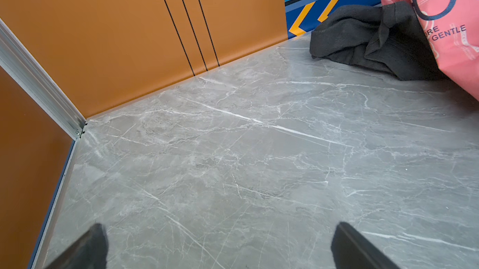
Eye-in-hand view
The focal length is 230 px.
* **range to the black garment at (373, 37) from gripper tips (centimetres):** 44.3
